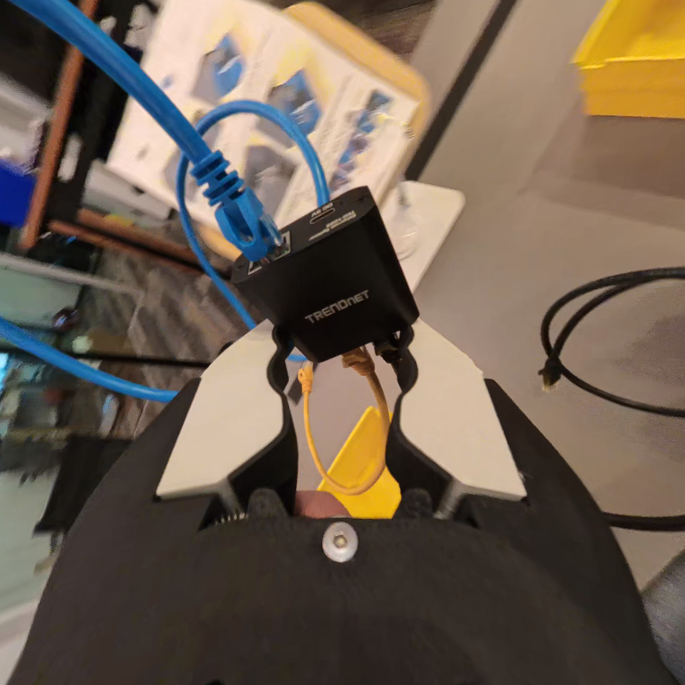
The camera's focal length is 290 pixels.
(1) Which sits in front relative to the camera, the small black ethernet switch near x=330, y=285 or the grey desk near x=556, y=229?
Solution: The small black ethernet switch
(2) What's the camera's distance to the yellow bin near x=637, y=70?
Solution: 32.1 cm
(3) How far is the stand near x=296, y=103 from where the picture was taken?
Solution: 40.2 cm
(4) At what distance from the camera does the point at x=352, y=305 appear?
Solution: 10.5 cm
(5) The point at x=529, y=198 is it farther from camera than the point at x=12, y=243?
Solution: No
